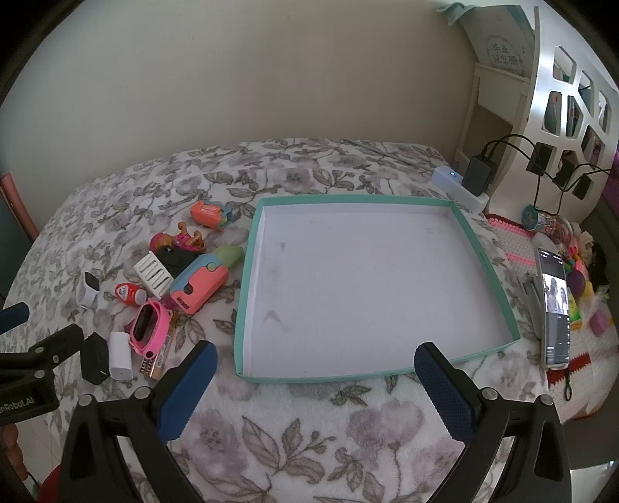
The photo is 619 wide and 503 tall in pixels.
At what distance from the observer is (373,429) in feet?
0.56

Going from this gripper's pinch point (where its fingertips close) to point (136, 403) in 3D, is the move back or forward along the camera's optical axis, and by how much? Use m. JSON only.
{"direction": "back", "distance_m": 0.076}

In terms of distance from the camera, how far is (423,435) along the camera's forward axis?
160 millimetres

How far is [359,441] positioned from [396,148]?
0.56 meters

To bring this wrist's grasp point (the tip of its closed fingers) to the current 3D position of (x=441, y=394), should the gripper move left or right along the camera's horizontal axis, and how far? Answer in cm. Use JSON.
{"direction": "right", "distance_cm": 4.9}

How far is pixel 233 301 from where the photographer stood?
0.821ft

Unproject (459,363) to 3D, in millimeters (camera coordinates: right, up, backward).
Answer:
(149, -93, -199)

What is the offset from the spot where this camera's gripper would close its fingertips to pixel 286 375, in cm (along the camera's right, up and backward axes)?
(-2.6, -5.7, -7.4)

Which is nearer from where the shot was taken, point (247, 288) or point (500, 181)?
point (247, 288)

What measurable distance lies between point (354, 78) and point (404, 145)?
20.6 cm

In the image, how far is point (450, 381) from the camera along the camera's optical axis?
6.9 centimetres

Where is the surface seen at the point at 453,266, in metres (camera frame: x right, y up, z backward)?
(0.182, 0.009, -0.271)

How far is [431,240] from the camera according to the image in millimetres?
297

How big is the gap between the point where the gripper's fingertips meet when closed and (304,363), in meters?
0.09

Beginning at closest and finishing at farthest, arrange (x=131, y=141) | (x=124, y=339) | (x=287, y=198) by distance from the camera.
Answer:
1. (x=124, y=339)
2. (x=287, y=198)
3. (x=131, y=141)

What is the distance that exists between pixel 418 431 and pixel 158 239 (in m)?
0.36

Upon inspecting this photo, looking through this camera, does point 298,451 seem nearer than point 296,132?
Yes

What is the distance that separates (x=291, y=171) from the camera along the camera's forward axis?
0.39m

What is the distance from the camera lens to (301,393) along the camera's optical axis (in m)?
0.19

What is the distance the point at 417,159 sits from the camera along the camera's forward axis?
1.478 ft

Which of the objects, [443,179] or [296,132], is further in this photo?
[296,132]

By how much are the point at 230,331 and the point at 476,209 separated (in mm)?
422

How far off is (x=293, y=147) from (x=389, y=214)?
0.925 feet

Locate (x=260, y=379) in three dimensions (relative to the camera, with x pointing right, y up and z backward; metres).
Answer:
(-0.045, -0.089, -0.181)

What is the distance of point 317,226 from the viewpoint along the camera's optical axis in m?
0.31

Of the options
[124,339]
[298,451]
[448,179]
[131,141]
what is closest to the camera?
[298,451]

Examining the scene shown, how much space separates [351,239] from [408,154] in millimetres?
325
